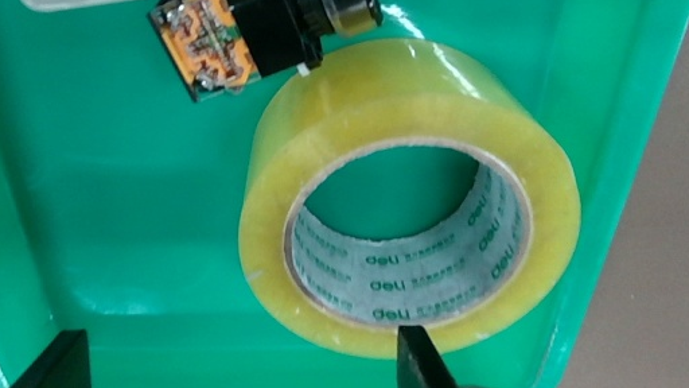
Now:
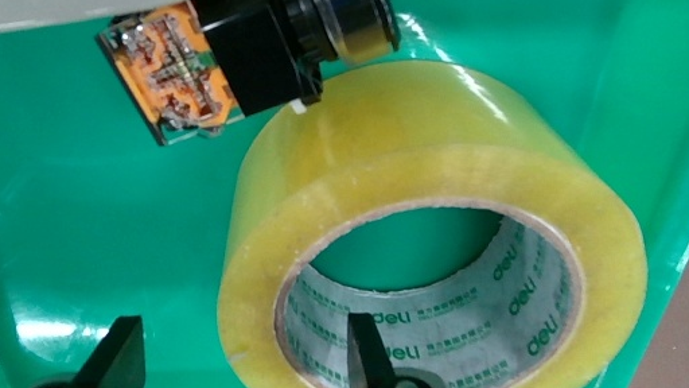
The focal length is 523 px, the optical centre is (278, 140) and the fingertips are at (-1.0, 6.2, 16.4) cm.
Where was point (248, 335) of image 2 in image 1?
[263, 255]
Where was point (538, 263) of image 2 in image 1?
[501, 204]
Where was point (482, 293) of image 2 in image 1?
[458, 237]
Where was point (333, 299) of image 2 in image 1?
[333, 244]
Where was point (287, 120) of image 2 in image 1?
[294, 85]
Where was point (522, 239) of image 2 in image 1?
[490, 188]
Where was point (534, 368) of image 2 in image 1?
[496, 289]
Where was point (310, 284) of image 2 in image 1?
[313, 230]
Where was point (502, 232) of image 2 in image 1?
[476, 186]
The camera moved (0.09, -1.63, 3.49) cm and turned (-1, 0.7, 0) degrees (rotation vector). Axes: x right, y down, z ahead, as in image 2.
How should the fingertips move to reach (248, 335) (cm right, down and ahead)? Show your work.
Same point in image 1: (263, 255)
Lens distortion: small
Without the rotation = (263, 255) rotated by (1, -0.7, 0) degrees = (257, 246)
Parallax in y = 246 - 335 = -89 px
Pixels from centre = 246 - 140 = 106 px
Depth = (focal length * move down - pixels from centre * move ahead) / parallax = (523 * (-1.63) - 106 * 3.49) / (-89) = (-852.49 - 369.94) / (-89) = -1222.43 / (-89) = 13.7 cm
Right of the camera = (x - centre x) * depth / focal length = (248 - 278) * 13.7 / 523 = -0.8 cm
Down from the camera = (y - centre y) * depth / focal length = (335 - 140) * 13.7 / 523 = 5.1 cm
From the fingertips = (right, down, depth) - fingertips = (-0.8, 5.1, 13.7) - (-1.0, 6.2, 16.4) = (0.2, -1.1, -2.7) cm
If I closed now, would that point be between the fingertips? maybe
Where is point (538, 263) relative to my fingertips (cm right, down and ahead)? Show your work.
Same point in image 1: (501, 204)
Lens distortion: small
Without the rotation = (501, 204) rotated by (1, -0.7, 0) degrees = (493, 194)
Parallax in y = 194 - 263 = -69 px
Pixels from centre = 194 - 140 = 54 px
Depth = (focal length * move down - pixels from centre * move ahead) / parallax = (523 * (-1.63) - 54 * 3.49) / (-69) = (-852.49 - 188.46) / (-69) = -1040.95 / (-69) = 15.1 cm
Right of the camera = (x - centre x) * depth / focal length = (538 - 278) * 15.1 / 523 = 7.5 cm
Down from the camera = (y - centre y) * depth / focal length = (263 - 140) * 15.1 / 523 = 3.6 cm
From the fingertips = (right, down, depth) - fingertips = (7.5, 3.6, 15.1) - (-1.0, 6.2, 16.4) = (8.5, -2.6, -1.3) cm
If I closed now, would that point be between the fingertips? no
